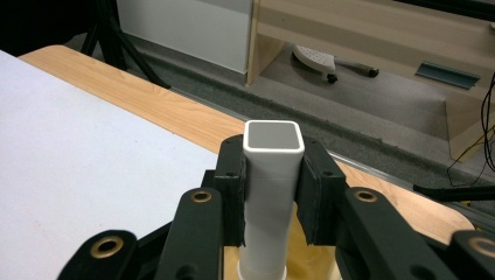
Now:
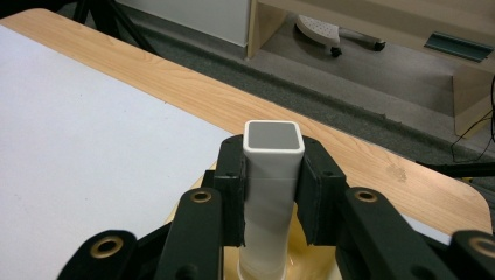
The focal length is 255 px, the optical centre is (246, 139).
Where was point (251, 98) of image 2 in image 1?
hidden
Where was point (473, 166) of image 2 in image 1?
[469, 190]
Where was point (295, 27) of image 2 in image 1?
[293, 55]
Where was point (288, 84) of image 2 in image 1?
[287, 109]
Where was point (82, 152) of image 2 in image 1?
[96, 180]
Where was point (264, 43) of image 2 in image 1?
[263, 70]
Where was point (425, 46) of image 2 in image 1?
[416, 74]
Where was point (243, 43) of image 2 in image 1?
[243, 70]
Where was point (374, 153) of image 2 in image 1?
[367, 180]
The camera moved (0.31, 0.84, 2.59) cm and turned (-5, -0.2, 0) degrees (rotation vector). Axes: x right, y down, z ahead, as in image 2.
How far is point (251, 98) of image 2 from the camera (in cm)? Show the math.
Same point in image 1: hidden, so can't triangulate
Depth ~ 37.7 cm
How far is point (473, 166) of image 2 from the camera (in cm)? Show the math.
Same point in image 1: (469, 190)
Lens distortion: small
With the camera's turn undone = (469, 190) rotated by (5, 0.2, 0) degrees = (468, 167)
Parallax in x = 468 - 473 = -5 px, too small to triangulate
Depth ~ 94.8 cm
